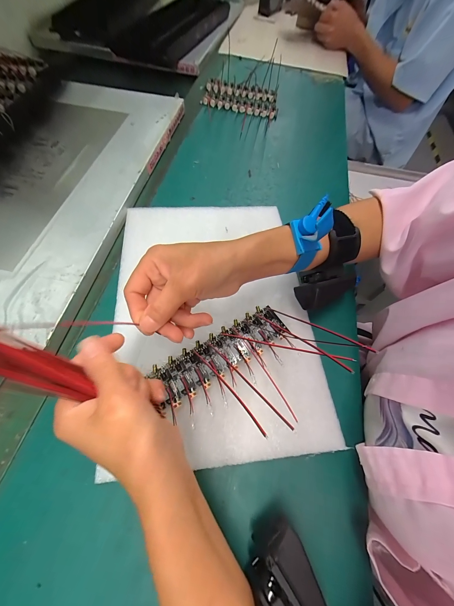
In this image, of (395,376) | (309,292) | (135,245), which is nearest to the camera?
(395,376)

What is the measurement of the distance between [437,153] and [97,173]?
264.7 cm

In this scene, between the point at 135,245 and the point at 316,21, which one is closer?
the point at 135,245

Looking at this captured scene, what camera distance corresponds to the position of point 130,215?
0.33 metres

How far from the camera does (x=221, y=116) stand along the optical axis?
0.48 meters

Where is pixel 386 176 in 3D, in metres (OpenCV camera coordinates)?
(0.587, -0.464, 0.864)

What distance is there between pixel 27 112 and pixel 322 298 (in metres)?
0.56

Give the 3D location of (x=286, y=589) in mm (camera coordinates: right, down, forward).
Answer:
(37, 179, 147)

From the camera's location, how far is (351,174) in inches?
33.71

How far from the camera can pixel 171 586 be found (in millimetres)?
122

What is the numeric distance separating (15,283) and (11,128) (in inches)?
12.28

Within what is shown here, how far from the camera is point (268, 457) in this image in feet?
0.68

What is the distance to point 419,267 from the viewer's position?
0.770ft

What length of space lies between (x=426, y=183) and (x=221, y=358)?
25.2cm

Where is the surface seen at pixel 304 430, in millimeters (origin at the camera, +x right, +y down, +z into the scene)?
(72, 119, 220)

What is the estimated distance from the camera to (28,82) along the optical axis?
1.294 ft

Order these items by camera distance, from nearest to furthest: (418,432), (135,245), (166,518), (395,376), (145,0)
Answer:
(166,518) < (418,432) < (395,376) < (135,245) < (145,0)

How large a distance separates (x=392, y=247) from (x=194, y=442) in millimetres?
262

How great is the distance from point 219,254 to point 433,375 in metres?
0.18

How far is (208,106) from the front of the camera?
0.49 m

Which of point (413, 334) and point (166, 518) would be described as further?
point (413, 334)

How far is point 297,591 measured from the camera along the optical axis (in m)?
0.15

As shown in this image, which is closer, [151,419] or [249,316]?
[151,419]
